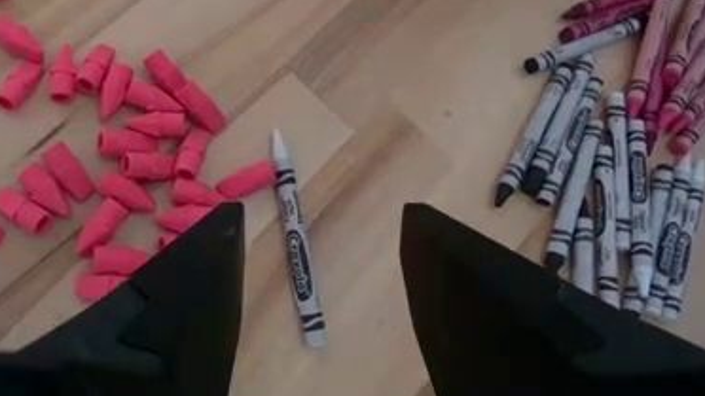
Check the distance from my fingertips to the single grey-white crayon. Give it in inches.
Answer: 6.0 inches.
